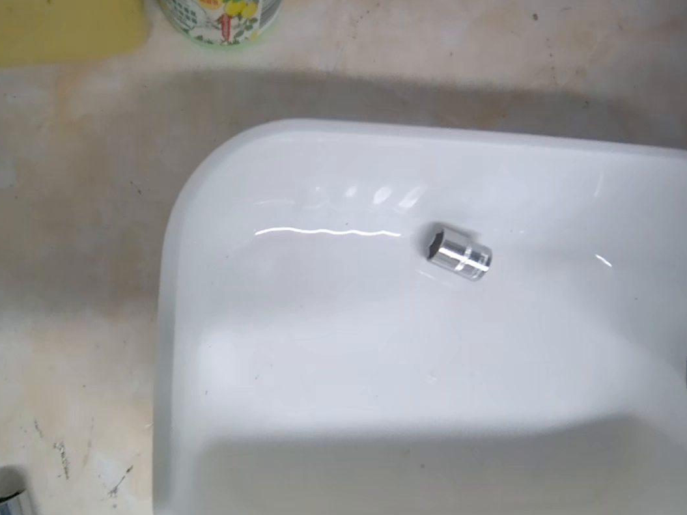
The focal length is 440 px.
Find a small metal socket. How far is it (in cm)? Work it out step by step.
Location: (458, 253)
Edges: (431, 241), (489, 266)
Size in pixels = √((489 − 431)² + (266 − 241)²) = 63 px
True size ≈ 3.2 cm
Depth = focal length × true size / size in pixels = 440 × 3.2 / 63 = 22.3 cm
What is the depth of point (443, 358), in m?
0.222
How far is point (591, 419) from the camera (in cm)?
23.1
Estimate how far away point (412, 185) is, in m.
0.187
